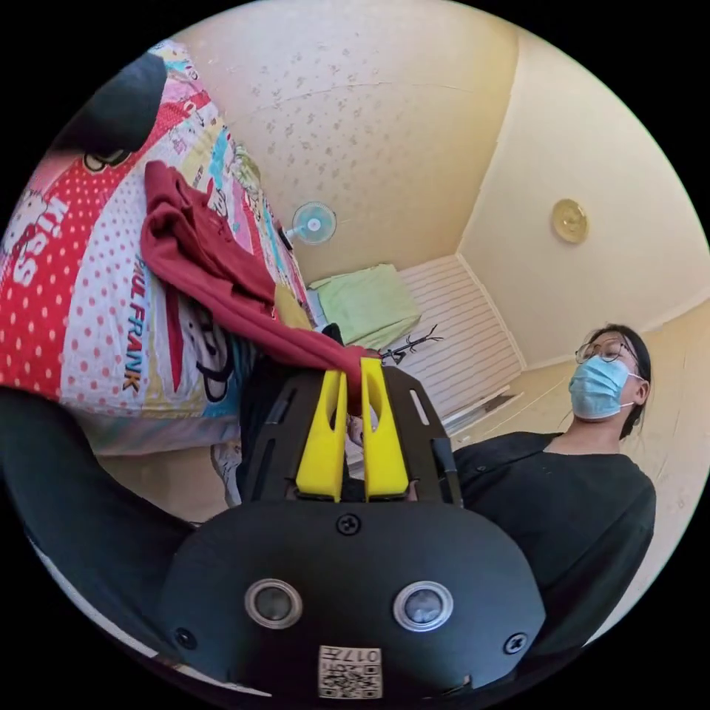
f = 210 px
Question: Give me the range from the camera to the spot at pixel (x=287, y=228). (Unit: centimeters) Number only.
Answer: 167.9

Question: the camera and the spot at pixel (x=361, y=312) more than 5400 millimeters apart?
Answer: no

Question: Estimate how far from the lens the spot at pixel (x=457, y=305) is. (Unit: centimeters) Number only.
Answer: 301.6

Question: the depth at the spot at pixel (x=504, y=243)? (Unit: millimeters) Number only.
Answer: 2156

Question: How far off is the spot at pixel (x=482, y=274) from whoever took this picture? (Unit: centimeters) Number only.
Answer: 292.2

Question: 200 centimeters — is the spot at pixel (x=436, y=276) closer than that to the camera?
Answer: no

